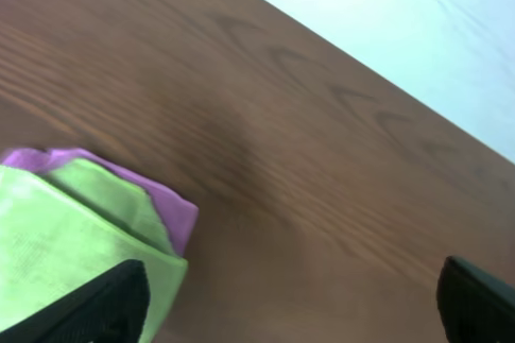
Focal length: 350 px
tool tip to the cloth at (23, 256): 0.207m
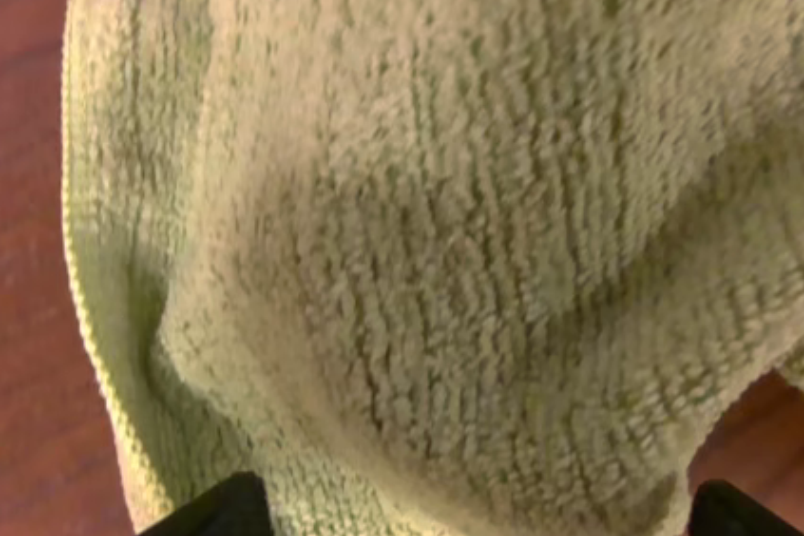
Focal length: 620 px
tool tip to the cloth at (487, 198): 0.051m
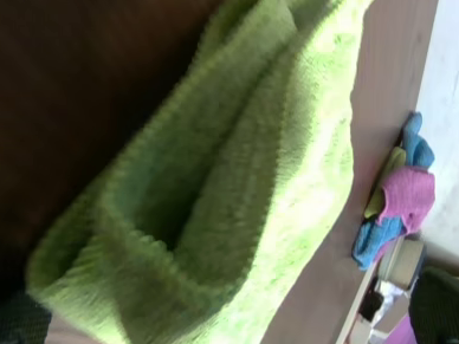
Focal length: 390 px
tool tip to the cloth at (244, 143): 0.036m
